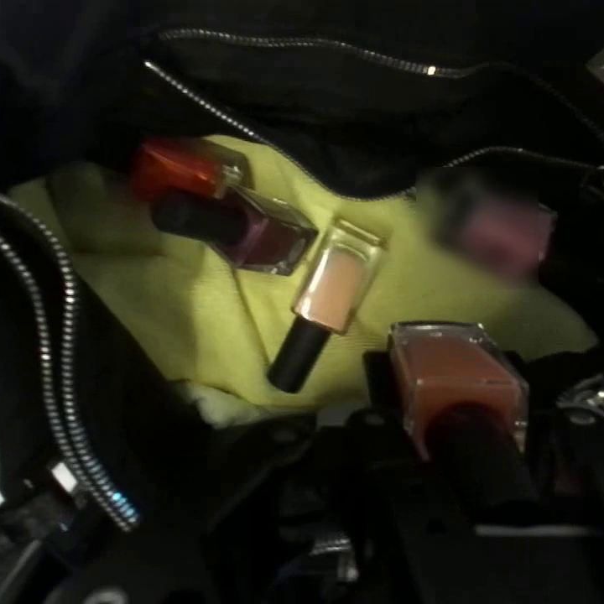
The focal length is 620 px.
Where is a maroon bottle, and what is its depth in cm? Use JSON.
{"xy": [251, 227], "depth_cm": 24.2}
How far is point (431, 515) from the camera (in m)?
0.091
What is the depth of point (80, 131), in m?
0.199
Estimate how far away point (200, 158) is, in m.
0.259
